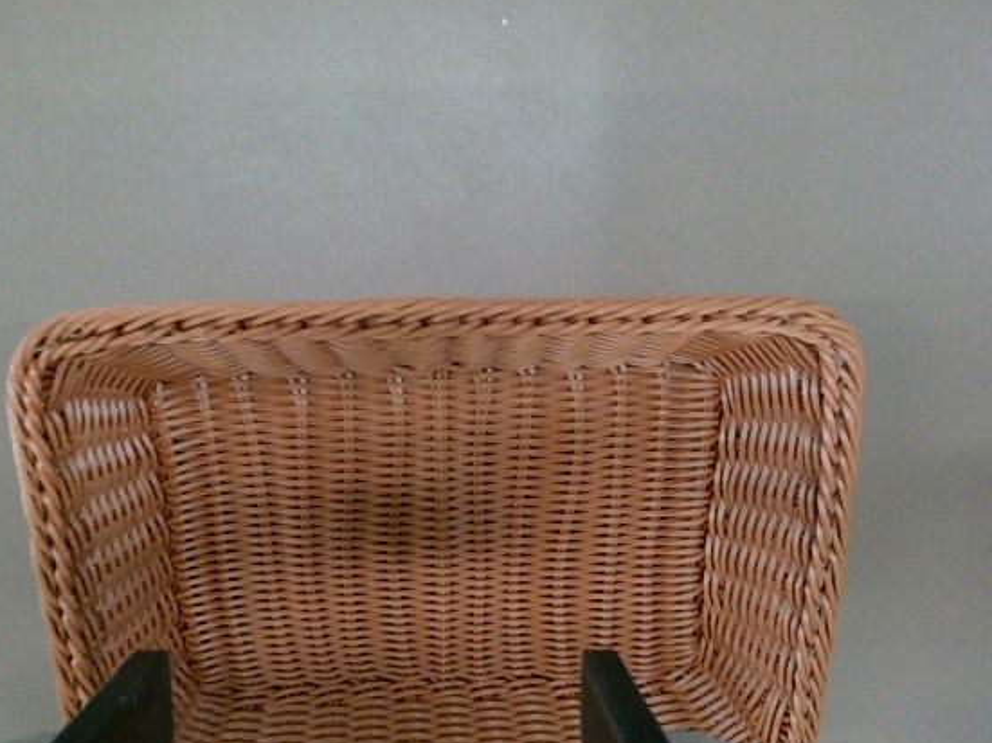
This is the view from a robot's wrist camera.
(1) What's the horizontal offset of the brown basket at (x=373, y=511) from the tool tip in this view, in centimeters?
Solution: Left by 1.4 centimeters
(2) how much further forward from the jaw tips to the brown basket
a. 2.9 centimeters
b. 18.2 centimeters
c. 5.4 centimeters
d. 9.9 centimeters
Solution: b.
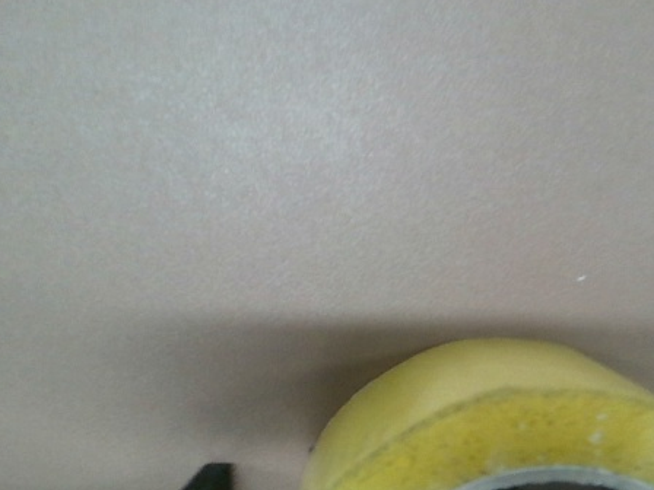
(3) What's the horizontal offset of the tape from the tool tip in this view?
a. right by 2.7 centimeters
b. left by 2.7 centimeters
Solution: a.
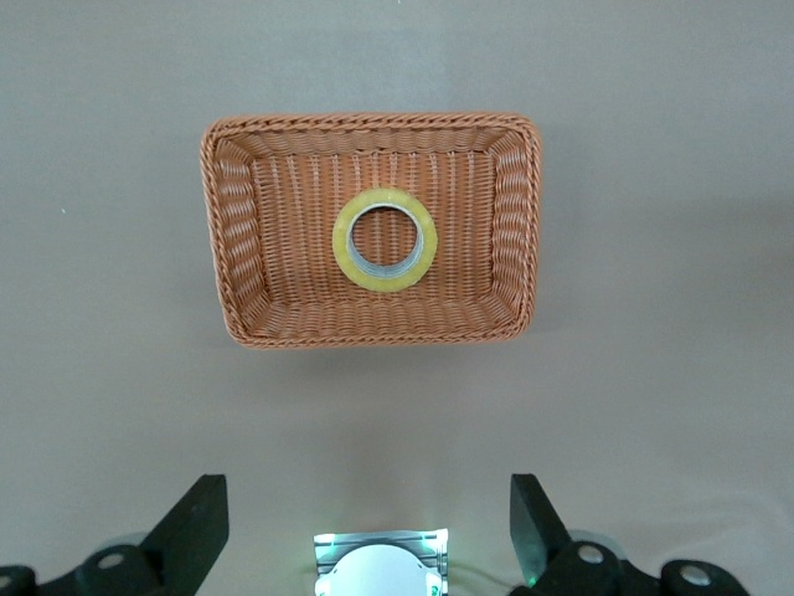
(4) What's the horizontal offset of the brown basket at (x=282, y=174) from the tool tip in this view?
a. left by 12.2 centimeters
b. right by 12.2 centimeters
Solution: a.
